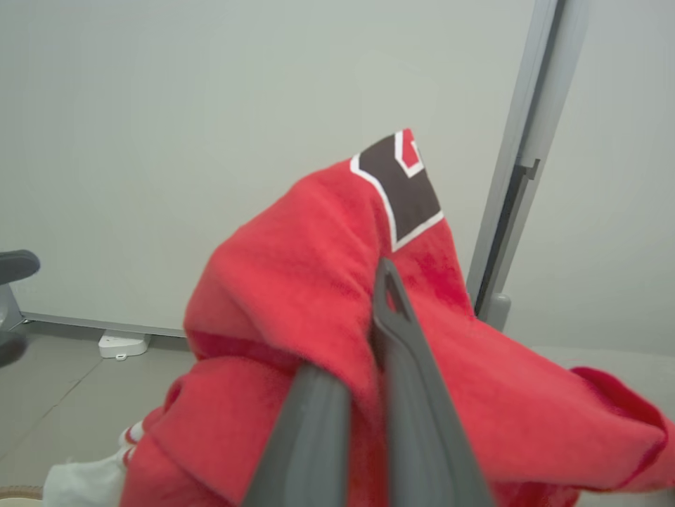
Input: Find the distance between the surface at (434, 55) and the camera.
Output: approx. 47.2cm
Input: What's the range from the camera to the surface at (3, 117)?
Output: approx. 59.7cm
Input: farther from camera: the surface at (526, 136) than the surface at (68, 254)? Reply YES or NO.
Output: NO
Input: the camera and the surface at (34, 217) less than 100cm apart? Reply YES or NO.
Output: YES
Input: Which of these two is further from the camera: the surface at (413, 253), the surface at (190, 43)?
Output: the surface at (190, 43)
